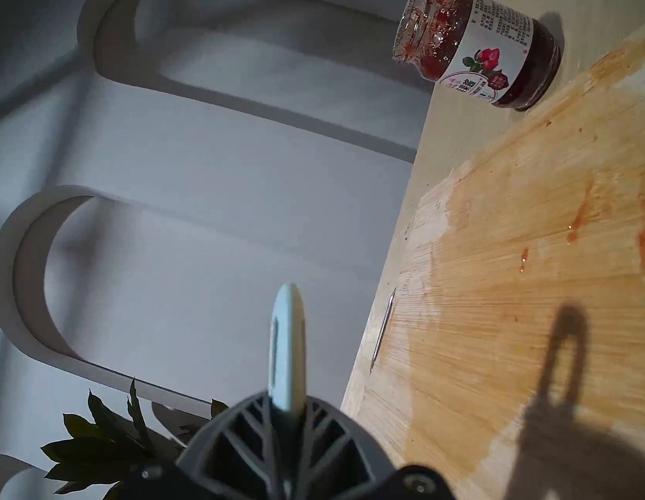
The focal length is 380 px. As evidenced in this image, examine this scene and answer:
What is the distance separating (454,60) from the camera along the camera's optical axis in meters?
0.22

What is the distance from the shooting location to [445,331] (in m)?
0.21

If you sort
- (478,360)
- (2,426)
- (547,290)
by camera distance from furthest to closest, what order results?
(2,426), (478,360), (547,290)

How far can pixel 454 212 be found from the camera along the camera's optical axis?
0.26 m

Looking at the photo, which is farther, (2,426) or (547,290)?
(2,426)

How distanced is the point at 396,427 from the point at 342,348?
1545 mm

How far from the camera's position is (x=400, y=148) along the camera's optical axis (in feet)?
6.16

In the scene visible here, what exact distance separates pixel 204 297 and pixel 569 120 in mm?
1704

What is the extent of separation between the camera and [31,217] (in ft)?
5.32

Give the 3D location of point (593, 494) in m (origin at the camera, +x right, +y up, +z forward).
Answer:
(0.075, -0.064, 0.087)

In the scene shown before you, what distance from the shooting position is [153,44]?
6.060ft

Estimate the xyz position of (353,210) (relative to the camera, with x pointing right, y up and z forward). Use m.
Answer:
(0.136, 0.170, 1.628)

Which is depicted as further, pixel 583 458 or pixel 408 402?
pixel 408 402

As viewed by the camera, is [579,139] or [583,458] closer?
[583,458]

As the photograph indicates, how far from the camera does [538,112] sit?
0.618 ft

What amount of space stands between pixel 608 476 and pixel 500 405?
0.06 meters

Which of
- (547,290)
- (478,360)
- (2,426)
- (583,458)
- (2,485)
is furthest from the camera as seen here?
(2,485)

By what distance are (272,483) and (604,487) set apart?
0.287ft

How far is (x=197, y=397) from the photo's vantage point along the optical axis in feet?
5.43

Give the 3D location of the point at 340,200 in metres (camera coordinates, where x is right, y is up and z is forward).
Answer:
(0.079, 0.212, 1.628)

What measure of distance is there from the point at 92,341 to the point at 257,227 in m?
0.98

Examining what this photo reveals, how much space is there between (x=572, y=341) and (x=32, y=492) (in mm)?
2399

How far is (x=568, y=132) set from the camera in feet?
0.52
